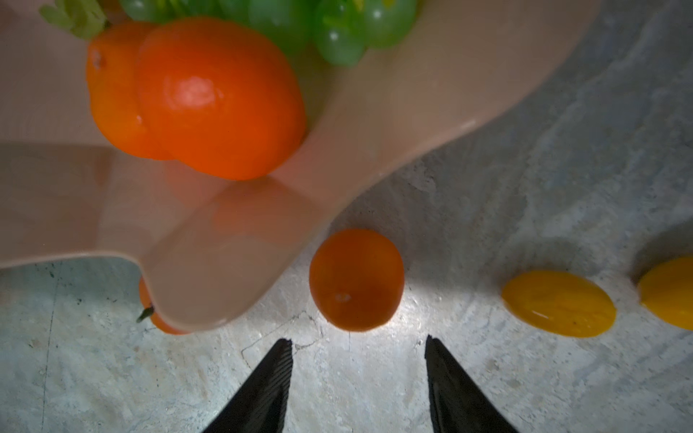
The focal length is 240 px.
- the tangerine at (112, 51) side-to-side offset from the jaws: left: 70 millimetres
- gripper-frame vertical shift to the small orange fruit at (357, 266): up: 27 millimetres
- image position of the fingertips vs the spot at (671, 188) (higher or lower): lower
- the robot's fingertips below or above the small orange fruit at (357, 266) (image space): below
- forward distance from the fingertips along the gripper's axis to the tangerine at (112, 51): 22 millimetres
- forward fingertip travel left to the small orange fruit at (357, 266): 15 millimetres
